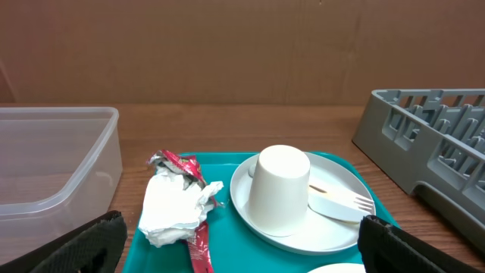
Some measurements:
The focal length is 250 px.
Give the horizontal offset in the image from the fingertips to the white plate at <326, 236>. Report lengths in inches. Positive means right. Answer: 3.8
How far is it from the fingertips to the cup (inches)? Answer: 6.5
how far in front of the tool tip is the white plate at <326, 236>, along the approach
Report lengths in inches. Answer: 5.2
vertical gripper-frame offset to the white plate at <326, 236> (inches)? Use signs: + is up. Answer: -6.1
